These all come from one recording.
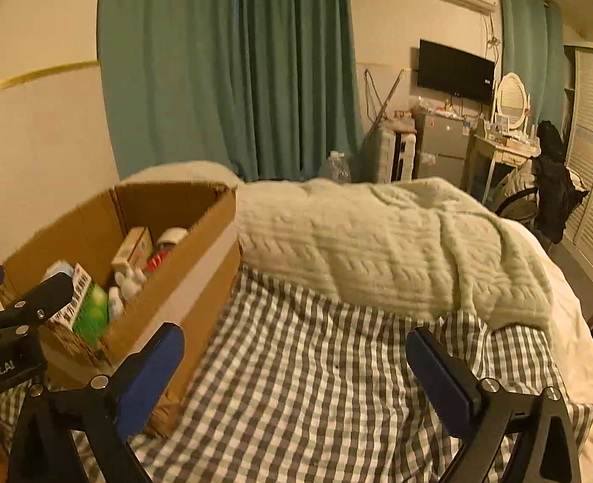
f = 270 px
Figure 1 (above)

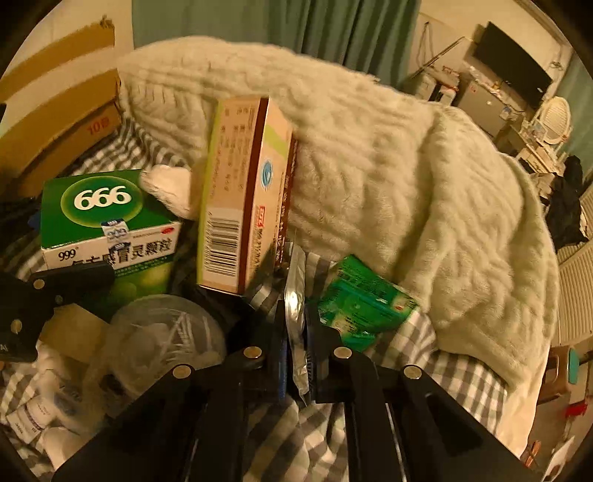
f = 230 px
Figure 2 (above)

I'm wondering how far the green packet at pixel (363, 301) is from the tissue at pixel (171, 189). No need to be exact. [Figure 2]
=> ~133 millimeters
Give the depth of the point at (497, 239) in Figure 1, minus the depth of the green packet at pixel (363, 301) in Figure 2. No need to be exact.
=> 221 millimeters
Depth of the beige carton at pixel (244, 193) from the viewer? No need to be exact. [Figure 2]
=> ~105 millimeters
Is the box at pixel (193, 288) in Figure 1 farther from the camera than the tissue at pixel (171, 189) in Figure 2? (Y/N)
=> Y
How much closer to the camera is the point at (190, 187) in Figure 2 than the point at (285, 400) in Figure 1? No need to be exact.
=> 136 millimeters
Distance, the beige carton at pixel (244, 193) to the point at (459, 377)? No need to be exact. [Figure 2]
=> ~201 millimeters
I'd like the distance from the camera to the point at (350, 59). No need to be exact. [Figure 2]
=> ~1407 millimeters
